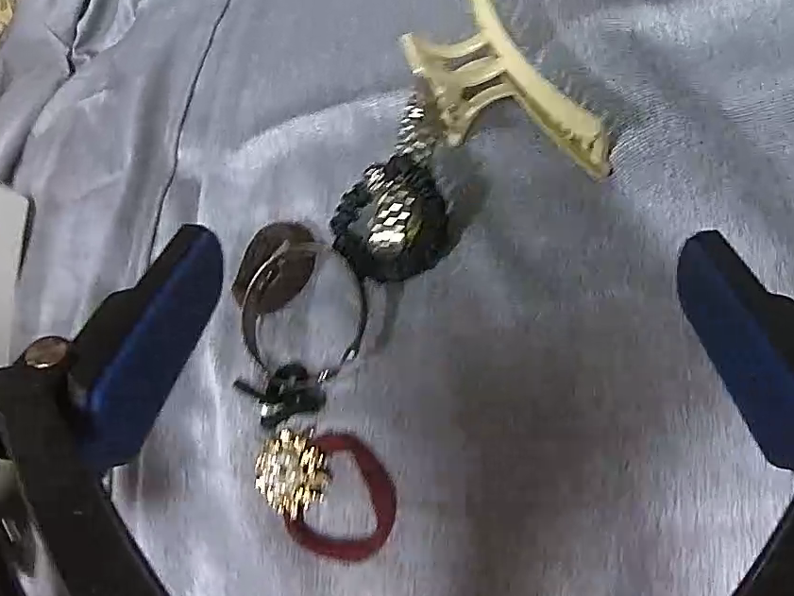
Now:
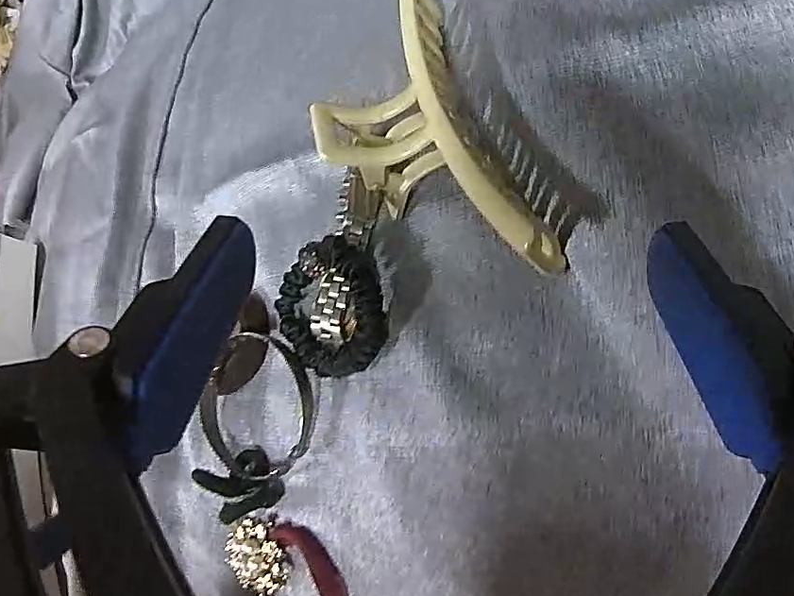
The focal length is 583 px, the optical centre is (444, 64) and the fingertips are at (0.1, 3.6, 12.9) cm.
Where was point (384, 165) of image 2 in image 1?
[463, 87]
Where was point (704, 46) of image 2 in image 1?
[714, 14]
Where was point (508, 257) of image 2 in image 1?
[560, 166]
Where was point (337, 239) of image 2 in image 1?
[406, 156]
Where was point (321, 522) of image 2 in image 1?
[369, 423]
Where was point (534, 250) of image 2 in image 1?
[586, 158]
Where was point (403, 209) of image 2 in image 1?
[464, 134]
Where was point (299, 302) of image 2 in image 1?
[354, 222]
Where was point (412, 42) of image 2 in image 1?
out of view
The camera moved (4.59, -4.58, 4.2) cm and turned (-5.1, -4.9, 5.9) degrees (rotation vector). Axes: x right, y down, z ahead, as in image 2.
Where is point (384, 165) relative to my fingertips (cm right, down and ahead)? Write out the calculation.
Match in image 1: (463, 87)
Lens distortion: small
Corrected for the turn = (463, 87) rotated by (5.1, 4.9, -5.9) degrees = (513, 30)
Disparity in y = 30 - 165 = -135 px
Pixels from centre = 30 - 64 = -34 px
Depth = (focal length * move down - pixels from centre * move ahead) / disparity = (583 * (-4.58) - (-34) * 4.2) / (-135) = (-2670.14 - (-142.8)) / (-135) = -2527.34 / (-135) = 18.7 cm
Right of the camera = (x - centre x) * depth / focal length = (384 - 444) * 18.7 / 583 = -1.9 cm
Down from the camera = (y - centre y) * depth / focal length = (165 - 64) * 18.7 / 583 = 3.2 cm
Offset = (right, down, depth) - fingertips = (-1.9, 3.2, 18.7) - (0.1, 3.6, 12.9) = (-2.0, -0.4, 5.8) cm
Between the fingers? no
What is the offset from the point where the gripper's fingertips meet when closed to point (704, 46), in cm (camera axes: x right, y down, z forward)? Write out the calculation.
Match in image 1: (714, 14)
Lens distortion: significant, but it mostly cancels in the depth
Corrected for the turn = (714, 14) rotated by (5.1, 4.9, -5.9) degrees = (772, -74)
Disparity in y = -74 - 46 = -120 px
Pixels from centre = -74 - 64 = -138 px
Depth = (focal length * move down - pixels from centre * move ahead) / disparity = (583 * (-4.58) - (-138) * 4.2) / (-120) = (-2670.14 - (-579.6)) / (-120) = -2090.54 / (-120) = 17.4 cm
Right of the camera: about 8.4 cm
Down from the camera: about -0.6 cm
Offset = (right, down, depth) - fingertips = (8.4, -0.6, 17.4) - (0.1, 3.6, 12.9) = (8.3, -4.2, 4.5) cm
Between the fingers? no
